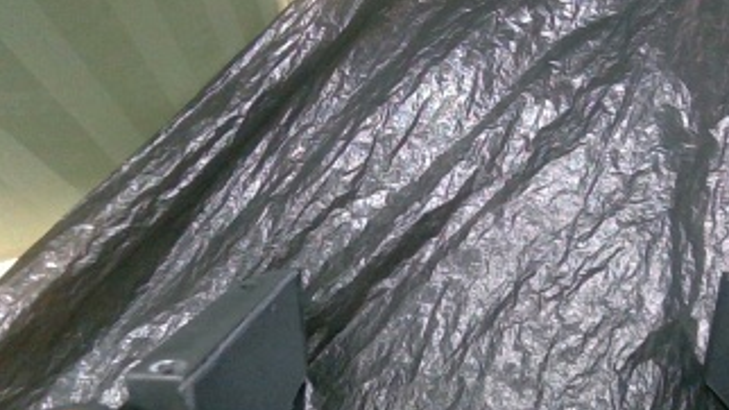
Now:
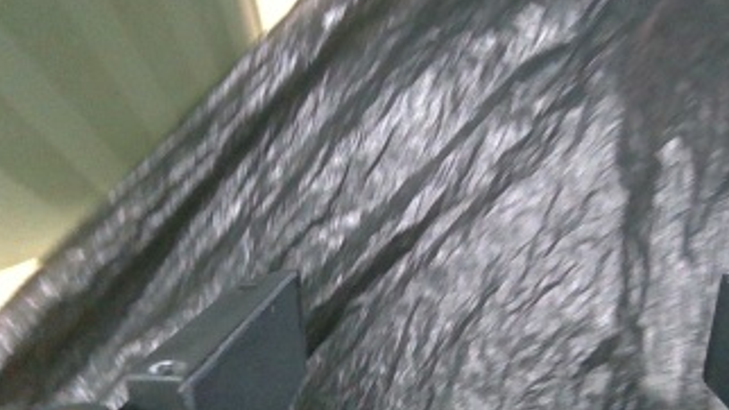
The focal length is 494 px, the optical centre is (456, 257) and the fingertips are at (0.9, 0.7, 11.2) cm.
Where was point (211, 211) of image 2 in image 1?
[229, 188]
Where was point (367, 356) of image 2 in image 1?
[390, 344]
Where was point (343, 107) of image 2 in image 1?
[370, 83]
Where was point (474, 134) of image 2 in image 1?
[508, 111]
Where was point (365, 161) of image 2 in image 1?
[393, 138]
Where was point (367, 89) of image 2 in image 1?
[396, 64]
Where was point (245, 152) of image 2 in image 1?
[267, 126]
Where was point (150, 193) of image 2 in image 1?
[165, 167]
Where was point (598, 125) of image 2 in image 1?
[643, 102]
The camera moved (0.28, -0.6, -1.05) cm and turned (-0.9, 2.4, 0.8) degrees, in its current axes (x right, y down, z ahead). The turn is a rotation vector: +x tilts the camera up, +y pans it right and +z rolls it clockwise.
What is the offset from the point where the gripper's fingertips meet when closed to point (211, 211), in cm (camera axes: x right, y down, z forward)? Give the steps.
In image 1: (229, 188)
Lens distortion: small
With the camera's turn undone = (229, 188) rotated by (0.9, -2.4, -0.8) degrees = (202, 182)
Shift in y = 182 - 211 = -29 px
Pixels from centre = 182 - 257 = -75 px
Depth = (focal length × move down - pixels from centre × move ahead) / shift = (494 × (-0.6) - (-75) × (-1.05)) / (-29) = (-296.4 - 78.75) / (-29) = -375.15 / (-29) = 12.9 cm
Right of the camera = (x - centre x) × depth / focal length = (211 - 456) × 12.9 / 494 = -6.4 cm
Down from the camera = (y - centre y) × depth / focal length = (211 - 257) × 12.9 / 494 = -1.2 cm
Offset = (right, down, depth) - fingertips = (-6.4, -1.2, 12.9) - (0.9, 0.7, 11.2) = (-7.3, -1.9, 1.7) cm
Between the fingers? no
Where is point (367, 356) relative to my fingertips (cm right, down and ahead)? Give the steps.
In image 1: (390, 344)
Lens distortion: small
With the camera's turn undone = (390, 344) rotated by (0.9, -2.4, -0.8) degrees = (370, 338)
Shift in y = 338 - 356 = -18 px
Pixels from centre = 338 - 257 = 81 px
Depth = (focal length × move down - pixels from centre × move ahead) / shift = (494 × (-0.6) - 81 × (-1.05)) / (-18) = (-296.4 - (-85.05)) / (-18) = -211.35 / (-18) = 11.7 cm
Right of the camera = (x - centre x) × depth / focal length = (367 - 456) × 11.7 / 494 = -2.1 cm
Down from the camera = (y - centre y) × depth / focal length = (356 - 257) × 11.7 / 494 = 2.3 cm
Offset = (right, down, depth) - fingertips = (-2.1, 2.3, 11.7) - (0.9, 0.7, 11.2) = (-3.0, 1.6, 0.5) cm
Between the fingers? maybe
